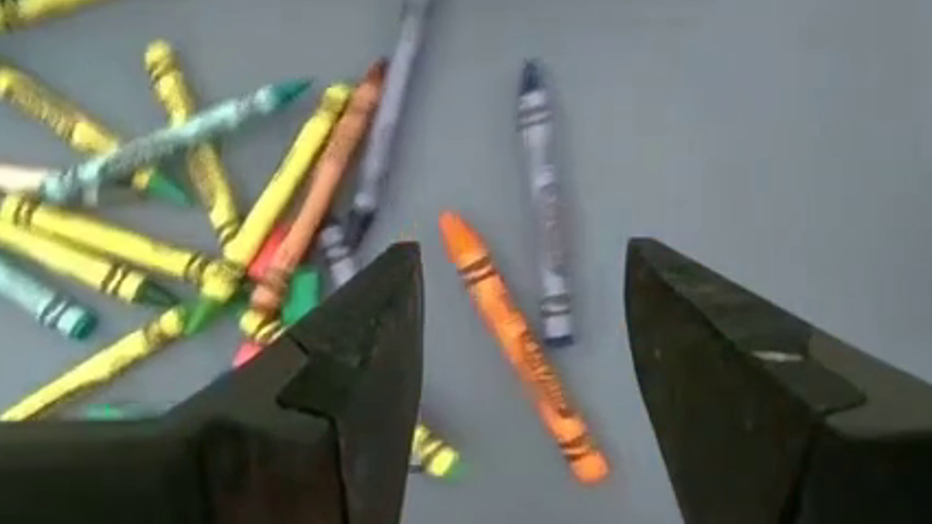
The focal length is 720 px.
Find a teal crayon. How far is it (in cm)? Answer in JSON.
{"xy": [58, 312], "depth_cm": 22.4}
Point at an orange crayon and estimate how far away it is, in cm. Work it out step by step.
Pixel: (468, 253)
Endpoints: (445, 214), (596, 481)
Size in pixels = sqrt((596 - 445)^2 + (481 - 214)^2) = 307 px
True size ≈ 9.2 cm
Depth = focal length * true size / size in pixels = 720 * 9.2 / 307 = 21.6 cm
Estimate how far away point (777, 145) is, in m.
0.233
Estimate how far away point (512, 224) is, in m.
0.231
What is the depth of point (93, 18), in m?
0.249
